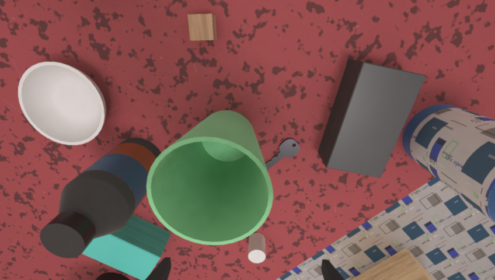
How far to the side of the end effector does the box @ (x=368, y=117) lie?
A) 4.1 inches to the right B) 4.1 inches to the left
A
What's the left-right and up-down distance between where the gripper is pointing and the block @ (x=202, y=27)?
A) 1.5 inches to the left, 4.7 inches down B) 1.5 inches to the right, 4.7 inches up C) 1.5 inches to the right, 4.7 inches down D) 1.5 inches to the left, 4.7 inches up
D
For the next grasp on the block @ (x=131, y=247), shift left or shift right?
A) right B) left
B
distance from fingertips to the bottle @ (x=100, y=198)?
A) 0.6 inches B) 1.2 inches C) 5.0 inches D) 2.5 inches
C
